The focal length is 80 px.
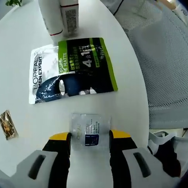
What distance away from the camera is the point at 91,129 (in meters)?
0.120

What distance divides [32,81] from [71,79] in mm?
76

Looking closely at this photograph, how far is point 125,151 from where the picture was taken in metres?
0.057

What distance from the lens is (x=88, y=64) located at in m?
0.137

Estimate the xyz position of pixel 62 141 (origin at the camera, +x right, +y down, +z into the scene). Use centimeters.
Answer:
(-3.3, 5.1, 7.4)

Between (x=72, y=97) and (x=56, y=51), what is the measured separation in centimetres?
9.6

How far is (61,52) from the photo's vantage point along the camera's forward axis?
0.133m

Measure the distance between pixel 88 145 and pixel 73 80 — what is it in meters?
0.112

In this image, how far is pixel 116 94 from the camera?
141 millimetres

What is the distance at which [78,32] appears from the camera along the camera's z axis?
5.46 inches

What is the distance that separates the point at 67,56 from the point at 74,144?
15.4 cm

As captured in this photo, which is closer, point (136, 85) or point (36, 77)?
point (36, 77)

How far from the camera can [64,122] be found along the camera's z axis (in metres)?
0.122

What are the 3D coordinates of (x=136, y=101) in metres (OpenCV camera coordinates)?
(0.082, 0.014, 0.146)

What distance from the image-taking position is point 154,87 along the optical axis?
154 mm

